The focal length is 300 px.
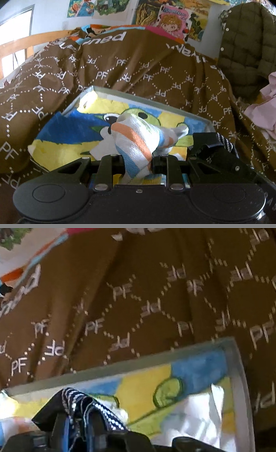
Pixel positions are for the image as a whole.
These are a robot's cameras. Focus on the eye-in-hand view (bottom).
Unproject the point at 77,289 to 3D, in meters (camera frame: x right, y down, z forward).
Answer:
(-0.106, -0.090, 0.513)

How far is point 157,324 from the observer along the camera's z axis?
1.393 feet

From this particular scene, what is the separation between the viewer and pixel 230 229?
1.455ft

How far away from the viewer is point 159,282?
469 mm

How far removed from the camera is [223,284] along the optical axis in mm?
393

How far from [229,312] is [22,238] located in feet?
2.977

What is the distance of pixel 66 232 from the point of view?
65.9 cm

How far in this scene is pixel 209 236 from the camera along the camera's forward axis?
0.459 meters

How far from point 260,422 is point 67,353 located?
0.317 m

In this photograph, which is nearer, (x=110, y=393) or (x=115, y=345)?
(x=110, y=393)

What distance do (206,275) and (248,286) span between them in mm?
76

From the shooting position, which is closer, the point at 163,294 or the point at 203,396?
the point at 203,396

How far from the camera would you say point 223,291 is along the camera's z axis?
1.295ft

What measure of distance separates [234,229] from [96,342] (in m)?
0.286

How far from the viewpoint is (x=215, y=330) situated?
381 millimetres

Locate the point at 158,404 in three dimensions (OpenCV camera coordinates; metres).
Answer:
(0.024, 0.070, 0.323)

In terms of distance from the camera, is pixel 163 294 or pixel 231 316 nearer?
pixel 231 316
